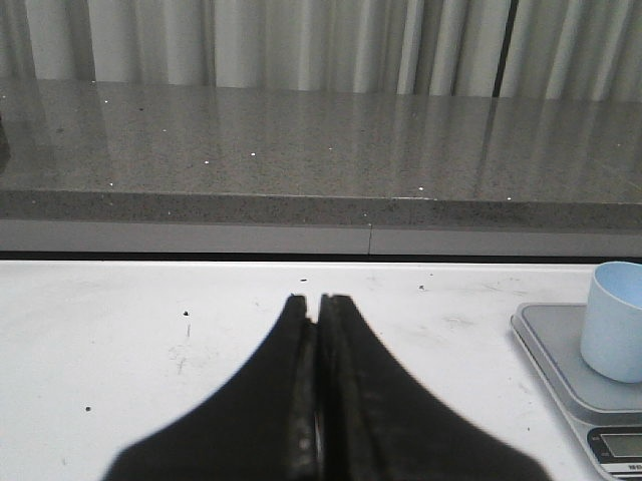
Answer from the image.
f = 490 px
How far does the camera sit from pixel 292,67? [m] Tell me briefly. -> Around 1.148 meters.
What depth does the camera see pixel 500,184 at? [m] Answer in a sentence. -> Pixel 500,184 sits about 0.671 meters away.
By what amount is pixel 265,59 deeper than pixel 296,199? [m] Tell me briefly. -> Approximately 0.575 meters.
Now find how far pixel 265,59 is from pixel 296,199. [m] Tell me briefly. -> roughly 0.687 meters
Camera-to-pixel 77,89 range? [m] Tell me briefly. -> Looks like 1.073 meters.
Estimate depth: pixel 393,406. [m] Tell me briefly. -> Depth: 0.072 meters.
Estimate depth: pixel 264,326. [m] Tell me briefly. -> Maybe 0.531 meters.
